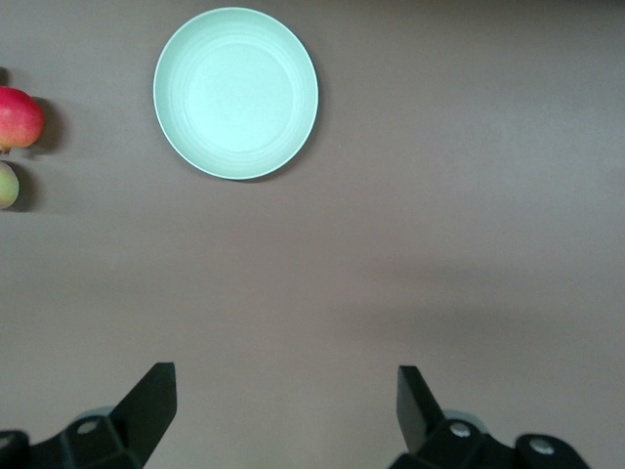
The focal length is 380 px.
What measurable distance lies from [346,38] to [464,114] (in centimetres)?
20.0

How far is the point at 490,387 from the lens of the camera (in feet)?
1.990

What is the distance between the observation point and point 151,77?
536 mm

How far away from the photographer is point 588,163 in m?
0.553

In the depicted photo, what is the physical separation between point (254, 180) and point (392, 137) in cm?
21.0

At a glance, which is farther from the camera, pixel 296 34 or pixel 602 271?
pixel 602 271

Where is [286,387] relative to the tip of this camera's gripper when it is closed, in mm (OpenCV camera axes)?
(-35, 185, 447)

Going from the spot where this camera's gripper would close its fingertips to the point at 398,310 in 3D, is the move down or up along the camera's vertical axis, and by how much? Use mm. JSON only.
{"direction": "down", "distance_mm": 56}

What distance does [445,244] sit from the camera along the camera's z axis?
1.877ft

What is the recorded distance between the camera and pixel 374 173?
0.556 meters

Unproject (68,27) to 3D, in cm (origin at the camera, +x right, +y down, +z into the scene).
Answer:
(-34.5, -29.2, 52.4)

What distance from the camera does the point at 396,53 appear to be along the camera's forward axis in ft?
1.738

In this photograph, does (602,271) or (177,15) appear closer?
(177,15)

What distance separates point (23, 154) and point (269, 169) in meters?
0.366

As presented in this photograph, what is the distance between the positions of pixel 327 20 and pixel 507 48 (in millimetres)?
257

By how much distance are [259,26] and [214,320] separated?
0.435m

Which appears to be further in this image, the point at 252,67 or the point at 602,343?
the point at 602,343

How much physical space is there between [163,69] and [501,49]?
1.553 feet

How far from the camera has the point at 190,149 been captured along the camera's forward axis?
1.765 ft

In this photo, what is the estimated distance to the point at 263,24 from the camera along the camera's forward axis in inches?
20.11

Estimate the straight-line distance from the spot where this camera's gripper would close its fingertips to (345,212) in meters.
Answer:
0.416

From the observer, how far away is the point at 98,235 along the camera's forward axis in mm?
572

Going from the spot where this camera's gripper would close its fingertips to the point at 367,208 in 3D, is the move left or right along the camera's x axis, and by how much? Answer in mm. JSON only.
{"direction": "right", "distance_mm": 89}

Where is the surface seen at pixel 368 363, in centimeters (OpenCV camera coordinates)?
(8.5, 20.4, 60.2)

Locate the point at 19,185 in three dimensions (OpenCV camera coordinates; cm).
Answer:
(-44.2, -7.6, 55.9)
